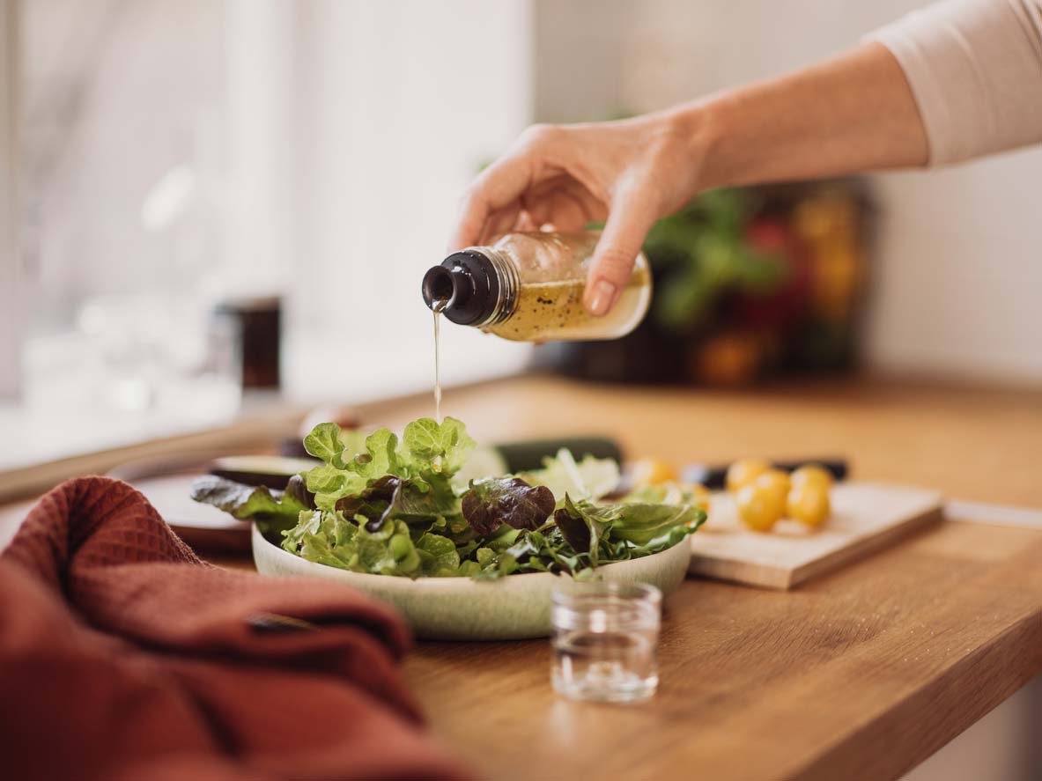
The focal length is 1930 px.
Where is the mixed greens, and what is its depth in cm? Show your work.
Pixel: (454, 509)
Edge pixels: (192, 492), (700, 522)
Size in the image = √((700 - 192)² + (522 - 492)²) = 509 px
Actual size ≈ 25.1 cm
Depth = focal length · actual size / size in the image = 1930 · 25.1 / 509 = 95.2 cm
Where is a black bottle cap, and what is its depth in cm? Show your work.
Pixel: (462, 288)
Edge pixels: (426, 273), (497, 301)
Size in the image = √((497 - 426)² + (301 - 273)²) = 76 px
Actual size ≈ 4.0 cm
Depth = focal length · actual size / size in the image = 1930 · 4.0 / 76 = 101.6 cm
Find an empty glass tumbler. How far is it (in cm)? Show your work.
Pixel: (605, 640)
Edge pixels: (603, 581), (608, 701)
Size in the image = √((608 - 603)² + (701 - 581)²) = 120 px
Actual size ≈ 5.3 cm
Depth = focal length · actual size / size in the image = 1930 · 5.3 / 120 = 85.2 cm
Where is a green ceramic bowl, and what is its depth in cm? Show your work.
Pixel: (474, 598)
Edge pixels: (258, 570), (674, 588)
Size in the image = √((674 - 258)² + (588 - 570)²) = 416 px
Actual size ≈ 19.9 cm
Depth = focal length · actual size / size in the image = 1930 · 19.9 / 416 = 92.3 cm
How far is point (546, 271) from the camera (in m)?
1.083
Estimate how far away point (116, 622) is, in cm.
82.6
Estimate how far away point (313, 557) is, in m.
0.941
